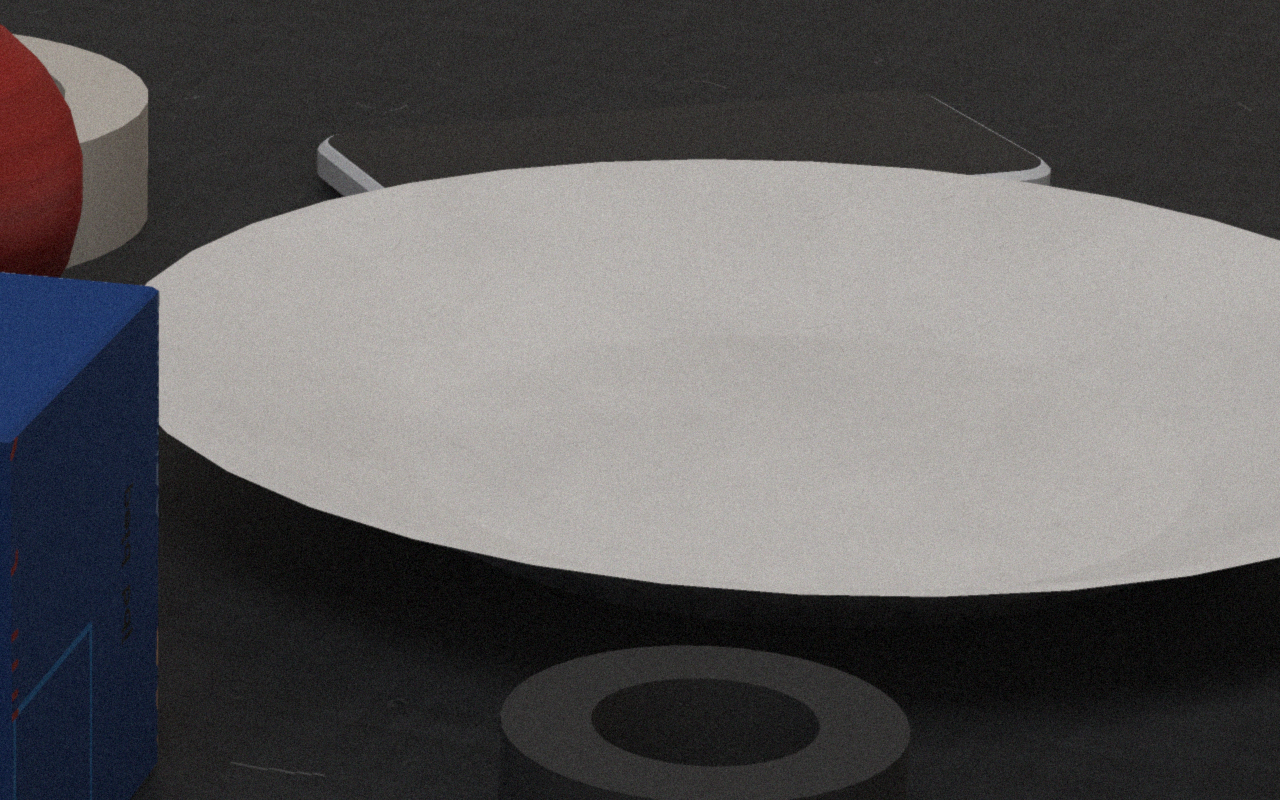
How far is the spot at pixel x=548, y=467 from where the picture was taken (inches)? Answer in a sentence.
It's 32.1 inches away.

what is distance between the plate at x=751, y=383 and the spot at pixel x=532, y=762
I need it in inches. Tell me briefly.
Roughly 8.4 inches.

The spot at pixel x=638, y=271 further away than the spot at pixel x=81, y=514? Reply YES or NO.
YES.

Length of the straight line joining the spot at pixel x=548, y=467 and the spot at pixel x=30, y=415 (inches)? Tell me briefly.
roughly 8.0 inches

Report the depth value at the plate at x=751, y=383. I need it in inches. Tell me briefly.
Around 34.0 inches.

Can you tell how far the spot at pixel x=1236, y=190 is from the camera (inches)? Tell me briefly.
Close to 39.6 inches.

